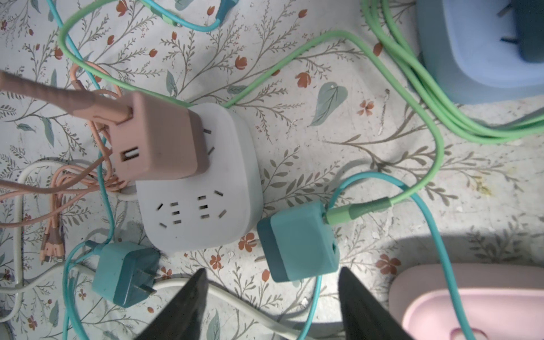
With respect to the loose teal plug at [300, 241], the pink plug at [153, 141] is positioned to the left in the frame.
With respect to the white socket at [206, 212], the loose teal plug at [300, 241] is positioned to the right in the frame.
Vertical direction in the photo, the white socket at [206, 212] to the pink plug at [153, 141]: up.
